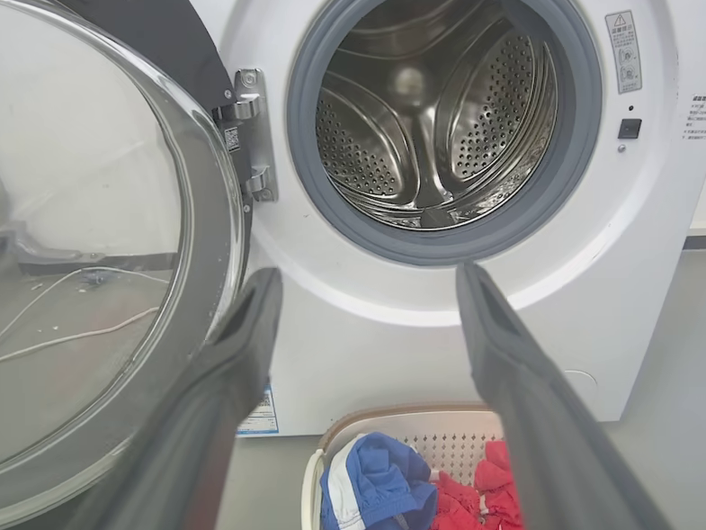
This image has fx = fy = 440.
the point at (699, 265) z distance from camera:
110.3 centimeters
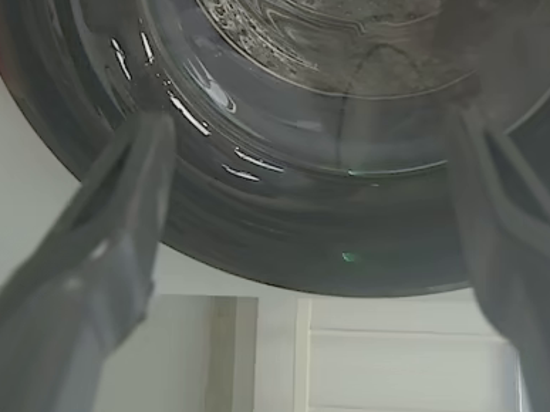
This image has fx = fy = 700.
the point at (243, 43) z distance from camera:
53.3 centimeters
